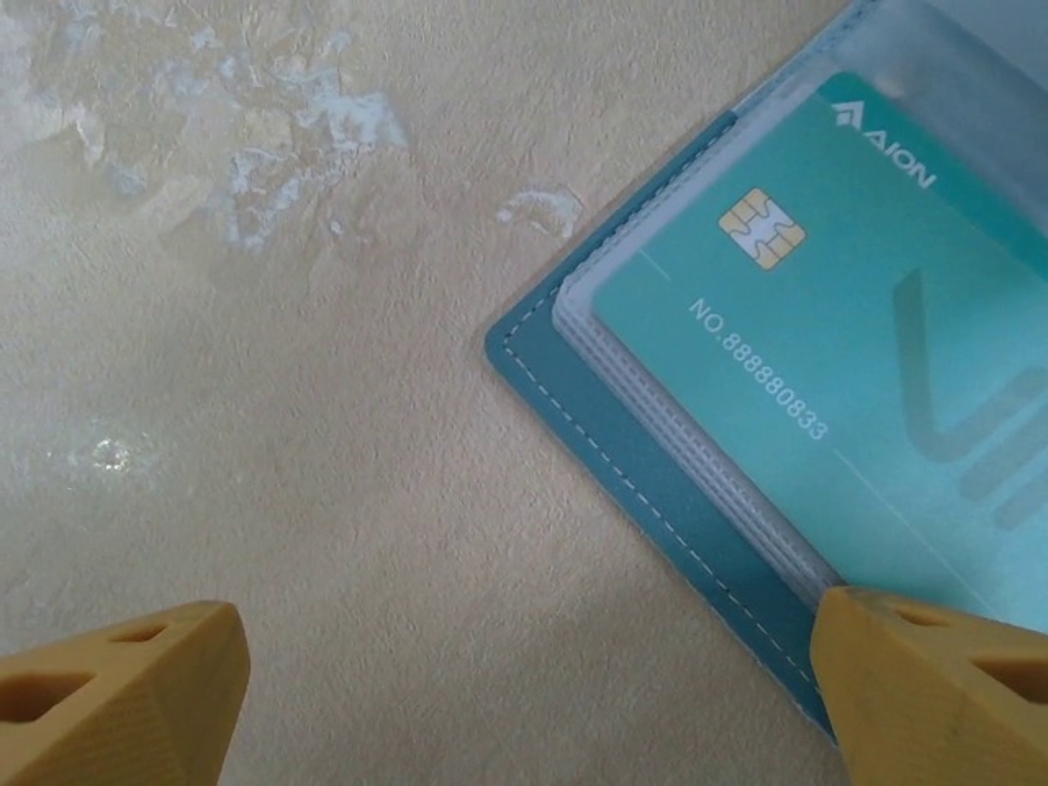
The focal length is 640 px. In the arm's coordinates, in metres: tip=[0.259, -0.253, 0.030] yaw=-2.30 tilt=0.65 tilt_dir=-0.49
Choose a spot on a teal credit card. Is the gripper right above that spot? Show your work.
Teal credit card: pixel (839, 307)
Where the gripper would land: (537, 606)
Offset right in the image ≈ 0.049 m
Offset up in the image ≈ 0.046 m
Image right, in the arm's axes = (cos(yaw), sin(yaw)) = (cos(-2.30), sin(-2.30)) = (-0.666, -0.746)
Image up, in the arm's axes = (-sin(yaw), cos(yaw)) = (0.746, -0.666)
Move = offset right · image right + offset up · image up = 0.049 · (-0.666, -0.746) + 0.046 · (0.746, -0.666) = (0.002, -0.067) m
New position = tip + move = (0.259, -0.253) + (0.002, -0.067) = (0.261, -0.320) m
Length of the move = √(0.002² + (-0.067)²) = 0.067 m
Lined up (within 0.02 m)? 0.067 ≥ 0.02, so no
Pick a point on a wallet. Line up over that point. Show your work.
Wallet: pixel (788, 352)
Where the gripper would land: (537, 606)
Offset right in the image ≈ 0.041 m
Offset up in the image ≈ 0.040 m
Image right, in the arm's axes = (cos(yaw), sin(yaw)) = (cos(-2.30), sin(-2.30)) = (-0.666, -0.746)
Image up, in the arm's axes = (-sin(yaw), cos(yaw)) = (0.746, -0.666)
Move = offset right · image right + offset up · image up = 0.041 · (-0.666, -0.746) + 0.040 · (0.746, -0.666) = (0.003, -0.057) m
New position = tip + move = (0.259, -0.253) + (0.003, -0.057) = (0.262, -0.310) m
Length of the move = √(0.003² + (-0.057)²) = 0.057 m
Lined up before the move (within 0.02 m)? 0.057 ≥ 0.02, so no
